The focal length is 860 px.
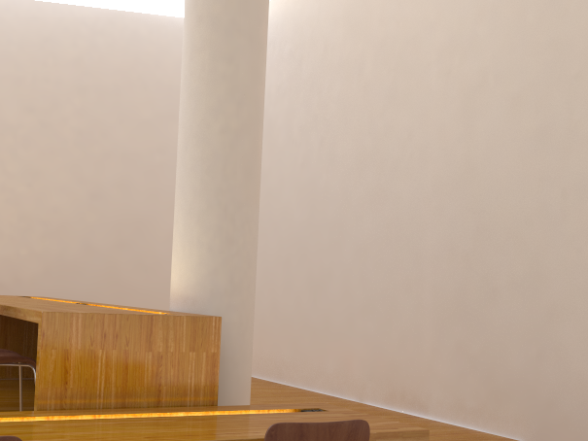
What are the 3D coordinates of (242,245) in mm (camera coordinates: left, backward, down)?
(252, -4221, 123)

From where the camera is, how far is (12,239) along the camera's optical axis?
22.4 feet

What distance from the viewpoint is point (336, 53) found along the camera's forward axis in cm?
648

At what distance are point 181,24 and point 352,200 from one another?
2569 mm

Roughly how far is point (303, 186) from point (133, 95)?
1.75 meters

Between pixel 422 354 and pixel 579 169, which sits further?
pixel 422 354

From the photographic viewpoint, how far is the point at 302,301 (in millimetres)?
6611

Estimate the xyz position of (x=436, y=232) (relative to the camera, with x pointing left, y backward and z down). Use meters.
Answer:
(-0.87, -5.26, 0.08)

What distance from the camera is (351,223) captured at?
6107 millimetres

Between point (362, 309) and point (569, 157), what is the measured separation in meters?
1.99

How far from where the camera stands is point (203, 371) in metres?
3.62

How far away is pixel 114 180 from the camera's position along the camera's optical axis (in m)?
7.25

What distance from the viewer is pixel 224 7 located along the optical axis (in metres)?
4.26

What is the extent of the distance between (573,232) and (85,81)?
440 centimetres

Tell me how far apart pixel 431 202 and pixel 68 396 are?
9.07 ft

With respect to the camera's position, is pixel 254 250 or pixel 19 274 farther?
pixel 19 274

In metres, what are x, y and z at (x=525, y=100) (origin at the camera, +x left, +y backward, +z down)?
(-1.25, -4.71, -0.65)

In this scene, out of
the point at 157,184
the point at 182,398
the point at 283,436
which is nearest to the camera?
the point at 283,436

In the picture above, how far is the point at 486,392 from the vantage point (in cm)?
475

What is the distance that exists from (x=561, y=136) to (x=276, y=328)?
3.19 metres

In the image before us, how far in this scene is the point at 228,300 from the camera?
4.16 metres

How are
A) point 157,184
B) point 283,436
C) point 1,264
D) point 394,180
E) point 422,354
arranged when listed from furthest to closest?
point 157,184 → point 1,264 → point 394,180 → point 422,354 → point 283,436

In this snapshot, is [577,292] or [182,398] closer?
[182,398]
